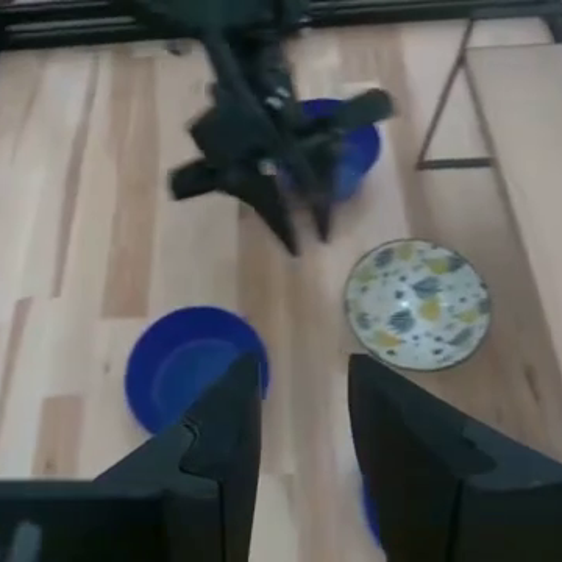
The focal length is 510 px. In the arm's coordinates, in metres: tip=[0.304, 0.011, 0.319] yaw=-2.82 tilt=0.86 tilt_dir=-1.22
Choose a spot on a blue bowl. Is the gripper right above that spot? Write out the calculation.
Blue bowl: pixel (186, 350)
Spot straight below the gripper: (284, 506)
Error right in the image ≈ -0.085 m
Error up in the image ≈ 0.130 m
Image right, in the arm's axes = (cos(yaw), sin(yaw)) = (cos(-2.82), sin(-2.82)) = (-0.949, -0.316)
Image up, in the arm's axes = (-sin(yaw), cos(yaw)) = (0.316, -0.949)
Move = error right × image right + error up × image up = -0.085 × (-0.949, -0.316) + 0.130 × (0.316, -0.949) = (0.122, -0.097) m
Goal = tip + move = (0.304, 0.011) + (0.122, -0.097) = (0.426, -0.086) m
Length of the move = √(0.122² + (-0.097)²) = 0.156 m
Lined up (within 0.02 m)? 0.156 ≥ 0.02, so no
